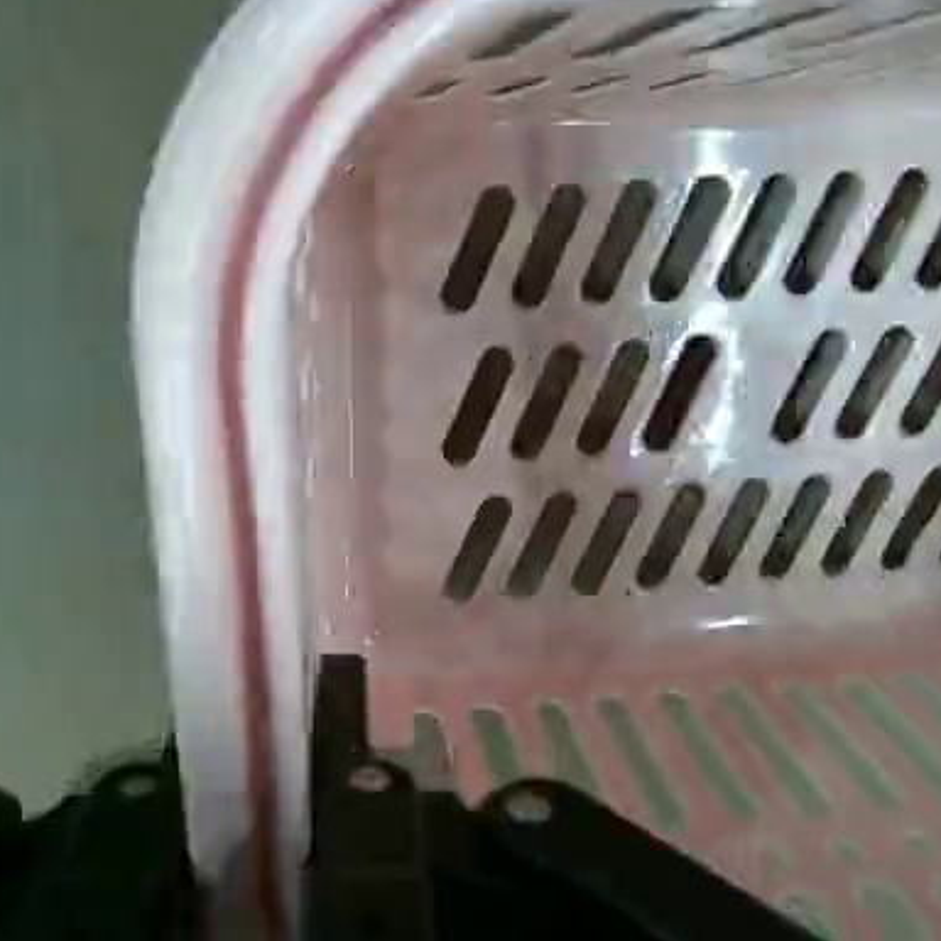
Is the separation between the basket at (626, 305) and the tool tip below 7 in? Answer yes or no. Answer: Yes
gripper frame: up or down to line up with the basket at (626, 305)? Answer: Up
